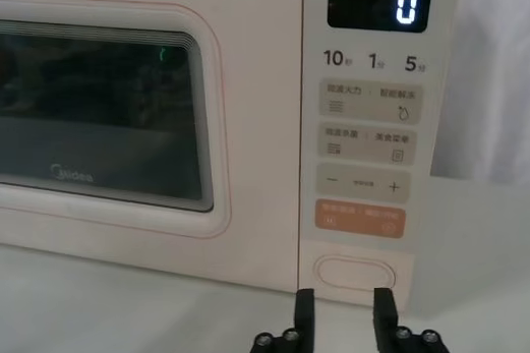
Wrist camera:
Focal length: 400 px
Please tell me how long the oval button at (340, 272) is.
Maybe 58 millimeters.
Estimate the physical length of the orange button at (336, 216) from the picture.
Approximately 59 millimeters.
